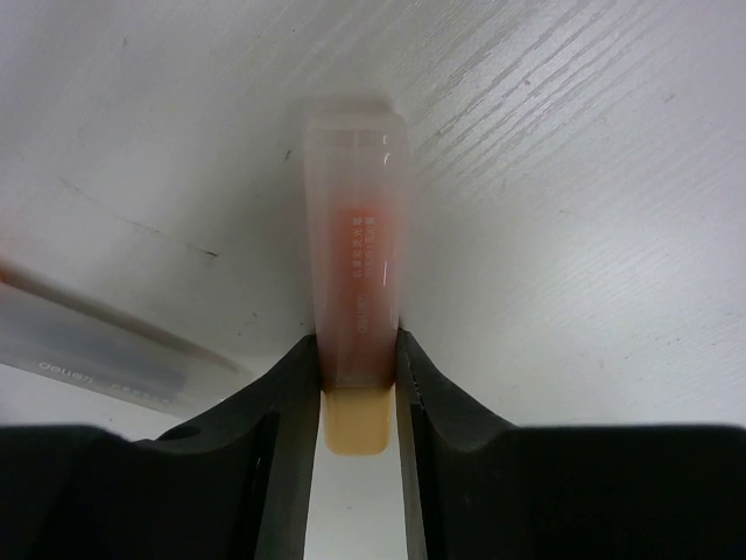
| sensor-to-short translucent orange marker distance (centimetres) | 10.5 |
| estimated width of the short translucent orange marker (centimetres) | 2.3 |
